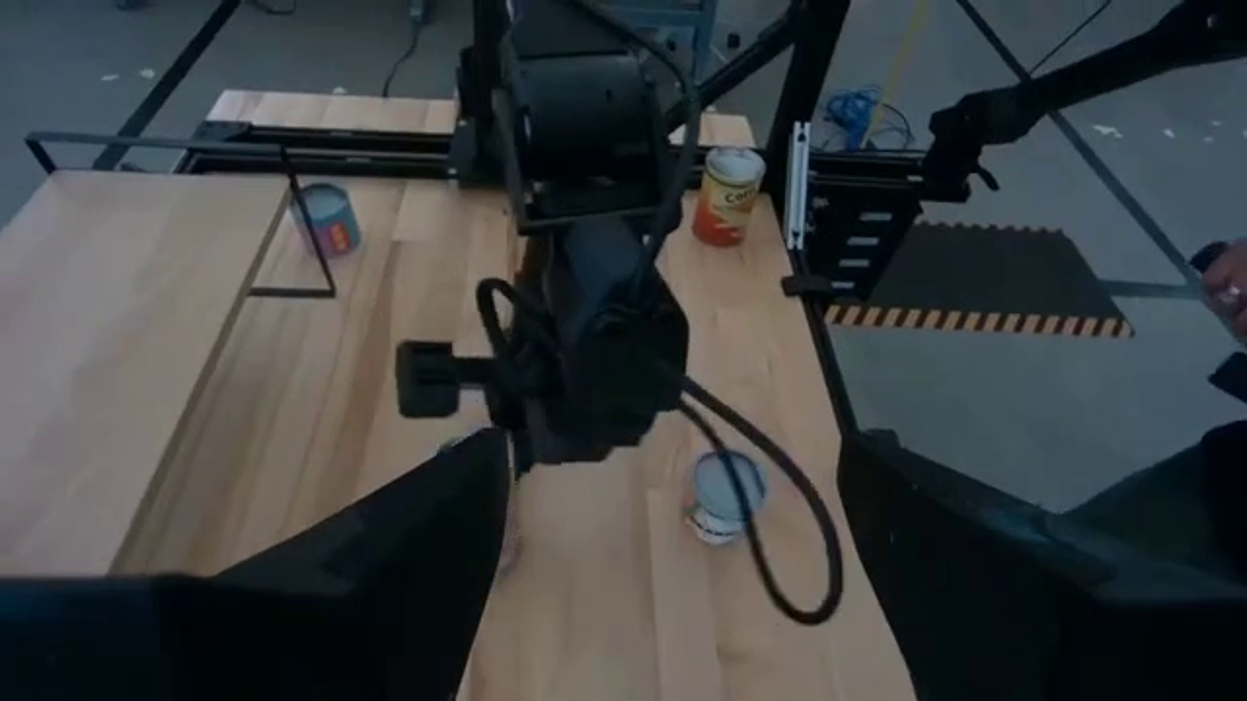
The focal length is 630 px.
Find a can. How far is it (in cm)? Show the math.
Pixel: (733, 172)
Opposite edges: (719, 243), (739, 148)
Size in pixels = √((739 − 719)² + (243 − 148)²) = 97 px
True size ≈ 11.2 cm
Distance from the camera = focal length × true size / size in pixels = 630 × 11.2 / 97 = 72.7 cm
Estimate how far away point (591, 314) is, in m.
0.278
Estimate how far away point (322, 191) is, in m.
0.691
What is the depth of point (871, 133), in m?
2.540
